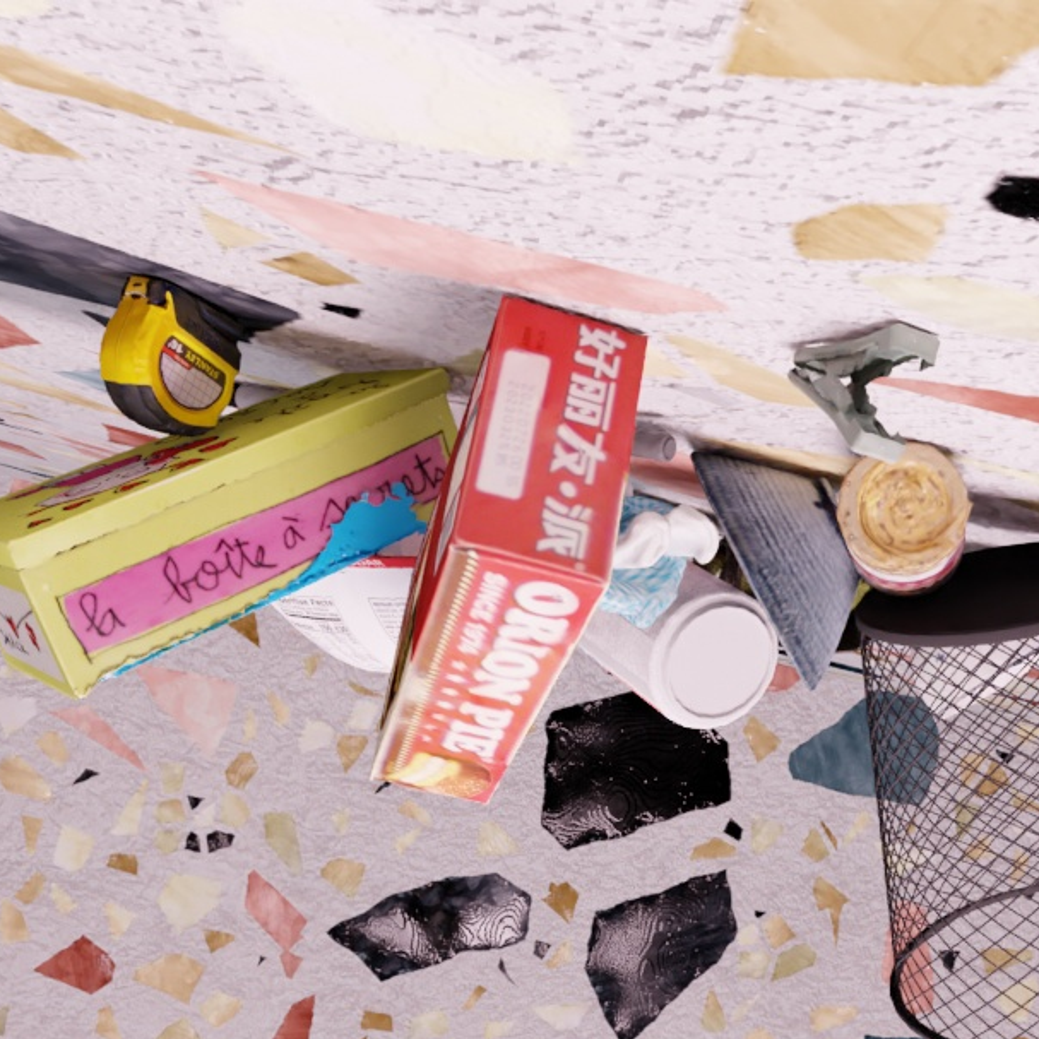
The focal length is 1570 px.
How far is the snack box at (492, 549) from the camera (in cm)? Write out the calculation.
Edges: (585, 316), (447, 795)
Physical span ≈ 20.8 cm
Span in the image = sqrt((585 - 447)^2 + (795 - 316)^2) = 498 px
Distance from the camera = focal length * physical span / span in the image = 1570 * 20.8 / 498 = 65.6 cm
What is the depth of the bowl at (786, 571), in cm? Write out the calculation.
Edges: (695, 451), (814, 689)
Physical span ≈ 13.5 cm
Span in the image = sqrt((814 - 695)^2 + (689 - 451)^2) = 266 px
Distance from the camera = focal length * physical span / span in the image = 1570 * 13.5 / 266 = 79.7 cm
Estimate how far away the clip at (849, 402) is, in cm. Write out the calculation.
Edges: (900, 320), (852, 452)
Physical span ≈ 4.7 cm
Span in the image = sqrt((900 - 852)^2 + (452 - 320)^2) = 140 px
Distance from the camera = focal length * physical span / span in the image = 1570 * 4.7 / 140 = 52.7 cm
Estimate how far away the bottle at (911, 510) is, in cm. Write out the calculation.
Edges: (905, 442), (905, 595)
Physical span ≈ 6.9 cm
Span in the image = 595 - 442 = 153 px
Distance from the camera = focal length * physical span / span in the image = 1570 * 6.9 / 153 = 70.8 cm
